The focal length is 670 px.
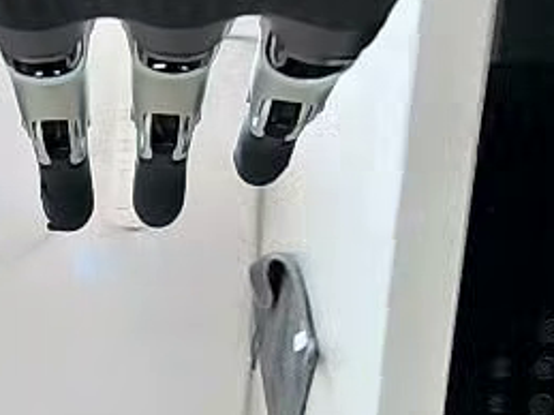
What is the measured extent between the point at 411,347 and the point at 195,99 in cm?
30.2

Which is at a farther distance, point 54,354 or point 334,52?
point 54,354

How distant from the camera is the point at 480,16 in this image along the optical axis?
16.32 inches

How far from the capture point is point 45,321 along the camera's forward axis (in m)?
0.91

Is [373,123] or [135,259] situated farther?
[135,259]

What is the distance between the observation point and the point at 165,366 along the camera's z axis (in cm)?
93.9

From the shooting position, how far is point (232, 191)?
94.0 centimetres

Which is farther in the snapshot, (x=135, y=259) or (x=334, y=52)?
(x=135, y=259)

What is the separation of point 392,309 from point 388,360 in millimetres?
31

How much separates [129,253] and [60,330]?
151mm

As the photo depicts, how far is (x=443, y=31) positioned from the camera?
1.359ft

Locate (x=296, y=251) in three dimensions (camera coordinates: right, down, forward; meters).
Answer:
(0.019, 0.046, 0.719)

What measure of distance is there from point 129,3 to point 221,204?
0.85 m

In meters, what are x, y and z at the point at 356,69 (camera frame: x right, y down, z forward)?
(0.053, -0.097, 0.539)

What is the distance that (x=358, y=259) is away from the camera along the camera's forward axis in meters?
0.50

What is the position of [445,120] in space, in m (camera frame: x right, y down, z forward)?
(0.088, -0.045, 0.416)

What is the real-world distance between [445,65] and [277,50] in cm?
30.5

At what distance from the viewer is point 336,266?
553 mm

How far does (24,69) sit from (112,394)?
869mm

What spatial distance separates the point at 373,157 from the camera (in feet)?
1.56

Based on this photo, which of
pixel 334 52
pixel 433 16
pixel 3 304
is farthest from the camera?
pixel 3 304

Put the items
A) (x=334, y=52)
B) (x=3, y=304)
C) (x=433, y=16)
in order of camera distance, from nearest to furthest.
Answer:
(x=334, y=52), (x=433, y=16), (x=3, y=304)

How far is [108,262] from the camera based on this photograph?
918 mm
